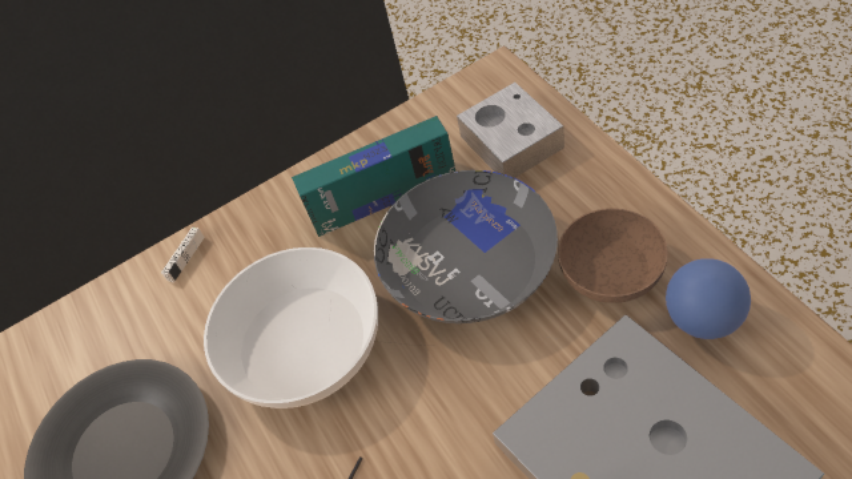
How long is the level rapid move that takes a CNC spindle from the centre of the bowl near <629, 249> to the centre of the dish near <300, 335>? 24.7 cm.
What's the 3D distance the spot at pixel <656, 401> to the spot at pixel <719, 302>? 7.8 cm.
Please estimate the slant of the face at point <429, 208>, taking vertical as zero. 40°.
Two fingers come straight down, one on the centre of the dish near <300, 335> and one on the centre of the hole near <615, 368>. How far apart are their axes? 23.9 cm.
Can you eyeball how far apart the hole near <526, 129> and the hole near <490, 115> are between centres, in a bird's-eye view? 3.7 cm.
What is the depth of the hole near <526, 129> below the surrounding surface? 0.6 cm.
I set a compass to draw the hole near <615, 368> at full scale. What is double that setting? 1.7 cm.
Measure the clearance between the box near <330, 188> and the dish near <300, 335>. 3.8 cm.
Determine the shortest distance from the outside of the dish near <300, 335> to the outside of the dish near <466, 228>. 0.8 cm.
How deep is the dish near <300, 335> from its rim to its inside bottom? 3.2 cm.
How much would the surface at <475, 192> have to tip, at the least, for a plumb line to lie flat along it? 37°.
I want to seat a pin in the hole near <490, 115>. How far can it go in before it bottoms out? 1.1 cm.
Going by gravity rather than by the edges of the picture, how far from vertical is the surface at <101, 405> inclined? 62°.
